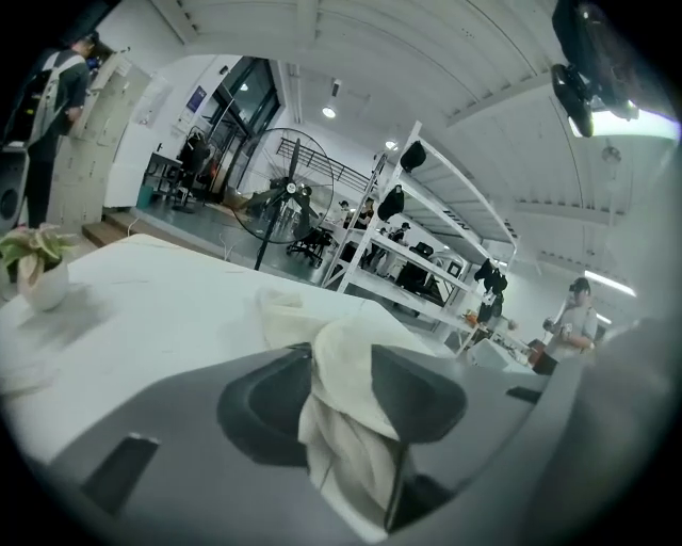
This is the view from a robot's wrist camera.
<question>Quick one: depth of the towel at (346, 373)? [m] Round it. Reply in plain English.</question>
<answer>It's 0.19 meters away.</answer>
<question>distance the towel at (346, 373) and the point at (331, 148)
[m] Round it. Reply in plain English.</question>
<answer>roughly 7.76 meters</answer>
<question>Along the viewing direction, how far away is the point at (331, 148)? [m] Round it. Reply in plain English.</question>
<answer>It's about 5.90 meters away.</answer>
